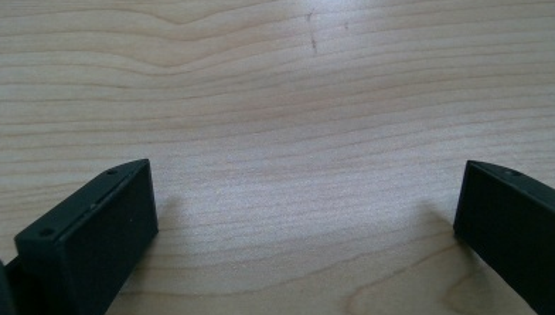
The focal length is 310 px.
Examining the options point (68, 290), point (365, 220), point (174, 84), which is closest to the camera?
point (68, 290)

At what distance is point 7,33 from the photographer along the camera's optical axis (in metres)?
0.130

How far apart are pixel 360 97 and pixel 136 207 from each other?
8.6 centimetres

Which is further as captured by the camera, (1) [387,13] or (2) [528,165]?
(1) [387,13]

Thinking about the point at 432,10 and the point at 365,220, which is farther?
the point at 432,10

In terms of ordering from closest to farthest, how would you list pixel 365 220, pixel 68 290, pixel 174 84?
1. pixel 68 290
2. pixel 365 220
3. pixel 174 84

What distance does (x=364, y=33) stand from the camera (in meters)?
0.131

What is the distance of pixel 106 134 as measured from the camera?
109 mm

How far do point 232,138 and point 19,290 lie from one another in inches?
2.76

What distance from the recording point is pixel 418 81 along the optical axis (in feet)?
0.394

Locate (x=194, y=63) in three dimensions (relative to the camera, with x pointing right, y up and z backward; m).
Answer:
(-0.034, 0.038, -0.123)

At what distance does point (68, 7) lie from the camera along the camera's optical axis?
137 millimetres

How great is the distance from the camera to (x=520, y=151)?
0.107 meters

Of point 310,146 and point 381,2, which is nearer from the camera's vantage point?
point 310,146

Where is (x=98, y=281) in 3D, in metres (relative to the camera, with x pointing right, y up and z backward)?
(-0.036, -0.025, -0.061)

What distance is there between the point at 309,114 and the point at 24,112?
106 mm

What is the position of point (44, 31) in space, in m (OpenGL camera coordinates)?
(-0.101, 0.055, -0.131)

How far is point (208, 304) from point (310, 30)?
111mm

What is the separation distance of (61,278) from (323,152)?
0.079 meters

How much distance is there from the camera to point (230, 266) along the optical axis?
90 mm

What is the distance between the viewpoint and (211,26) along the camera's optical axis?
5.21 inches

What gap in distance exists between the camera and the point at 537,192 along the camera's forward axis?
65 millimetres
